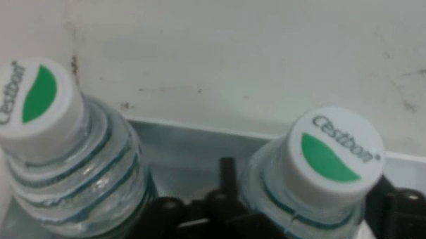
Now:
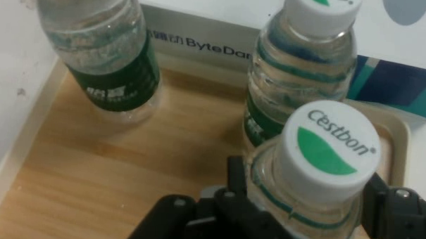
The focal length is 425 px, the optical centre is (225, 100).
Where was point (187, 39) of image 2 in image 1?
out of view
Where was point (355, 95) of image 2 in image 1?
out of view
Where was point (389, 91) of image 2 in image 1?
out of view
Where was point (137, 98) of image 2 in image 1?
out of view
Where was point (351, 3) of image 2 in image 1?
out of view
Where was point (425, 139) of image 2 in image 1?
out of view
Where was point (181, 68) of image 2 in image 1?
out of view
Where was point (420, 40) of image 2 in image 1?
out of view
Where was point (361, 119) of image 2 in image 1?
moved
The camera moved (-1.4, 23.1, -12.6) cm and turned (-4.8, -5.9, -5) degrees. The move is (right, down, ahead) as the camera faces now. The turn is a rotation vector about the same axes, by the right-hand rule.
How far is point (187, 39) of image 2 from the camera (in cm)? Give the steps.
Same point in image 1: out of view, so can't triangulate
Depth ≈ 34.5 cm
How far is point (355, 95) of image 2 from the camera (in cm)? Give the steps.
Same point in image 1: out of view, so can't triangulate
Depth ≈ 35.2 cm
